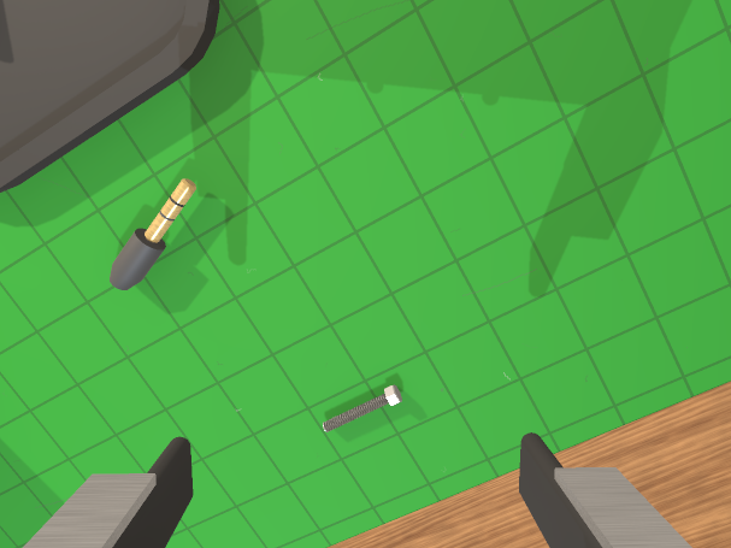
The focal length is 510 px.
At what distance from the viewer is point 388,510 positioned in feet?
0.811

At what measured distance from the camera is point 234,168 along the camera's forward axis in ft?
0.676

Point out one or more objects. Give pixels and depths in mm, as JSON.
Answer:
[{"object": "bolt", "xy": [364, 408], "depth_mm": 226}, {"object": "plug", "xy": [148, 241], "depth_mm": 208}]

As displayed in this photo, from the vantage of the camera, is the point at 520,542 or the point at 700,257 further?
the point at 520,542

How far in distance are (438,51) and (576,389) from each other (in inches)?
5.92

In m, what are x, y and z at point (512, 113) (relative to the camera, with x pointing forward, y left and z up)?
(0.191, -0.055, 0.060)

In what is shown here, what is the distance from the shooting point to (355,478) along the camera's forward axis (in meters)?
0.244

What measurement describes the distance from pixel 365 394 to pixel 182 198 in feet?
0.374

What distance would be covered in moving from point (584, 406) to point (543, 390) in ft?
0.063

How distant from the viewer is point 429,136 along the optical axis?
196mm

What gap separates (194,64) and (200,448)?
0.562 ft

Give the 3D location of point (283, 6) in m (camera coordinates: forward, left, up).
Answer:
(0.187, 0.030, 0.098)

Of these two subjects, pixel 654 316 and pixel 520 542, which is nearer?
pixel 654 316

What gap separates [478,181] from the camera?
20.0cm

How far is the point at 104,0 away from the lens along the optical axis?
7.44 inches

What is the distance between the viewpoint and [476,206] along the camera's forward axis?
0.664 feet

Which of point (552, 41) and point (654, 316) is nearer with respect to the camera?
point (552, 41)

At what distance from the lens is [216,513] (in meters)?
0.256
